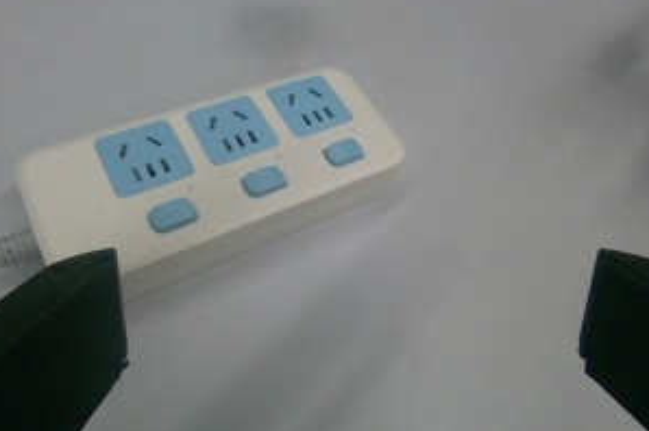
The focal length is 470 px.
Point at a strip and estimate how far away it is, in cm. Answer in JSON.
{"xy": [218, 168], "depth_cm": 20.9}
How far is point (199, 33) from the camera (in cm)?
29.4
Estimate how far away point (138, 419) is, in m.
0.183
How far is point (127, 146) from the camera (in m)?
0.207
